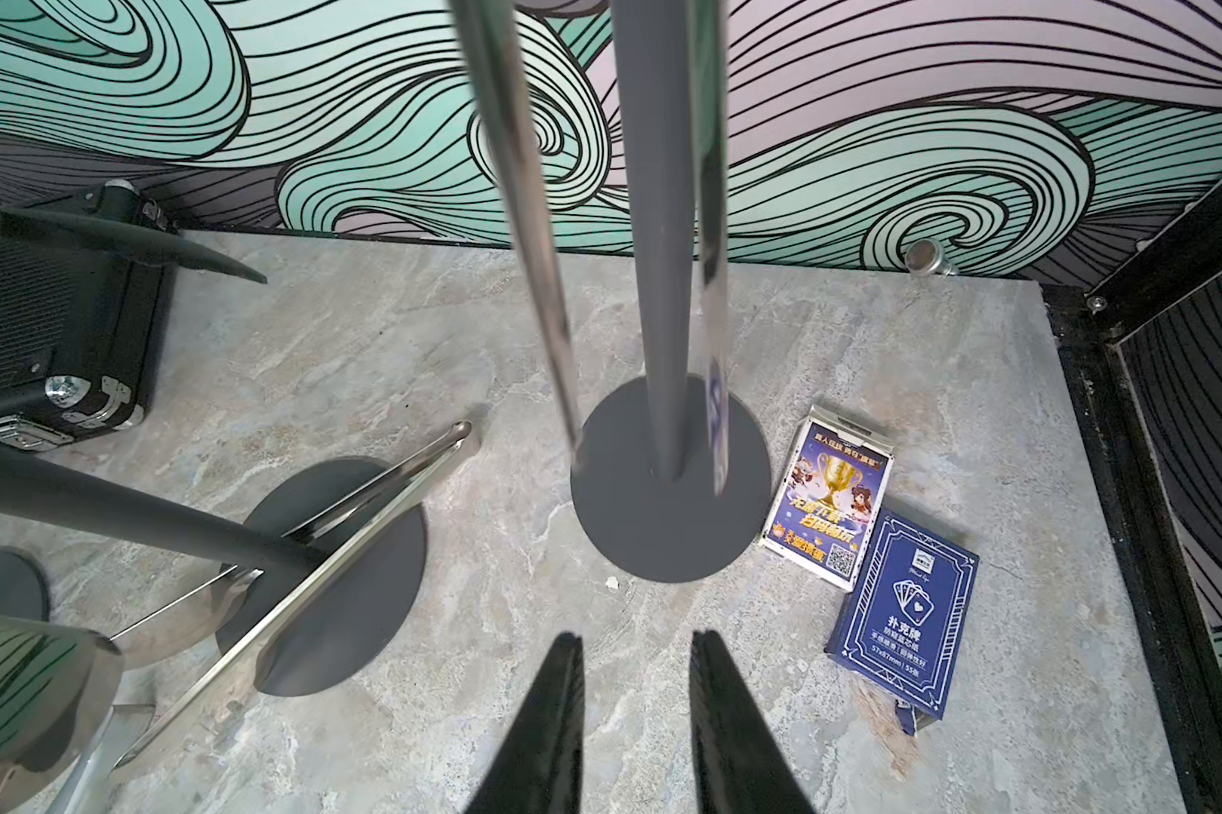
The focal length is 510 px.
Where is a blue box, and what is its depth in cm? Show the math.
Pixel: (902, 617)
Edge pixels: (882, 687), (941, 538)
Span in the image = √((941 − 882)² + (687 − 538)²) = 160 px
Physical span ≈ 9.1 cm
Distance from the camera = focal length × physical span / span in the image = 510 × 9.1 / 160 = 29.0 cm
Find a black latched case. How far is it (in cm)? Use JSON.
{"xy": [21, 328], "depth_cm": 37.3}
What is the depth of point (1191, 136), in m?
0.31
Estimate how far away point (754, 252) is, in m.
0.45
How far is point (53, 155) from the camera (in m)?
0.48
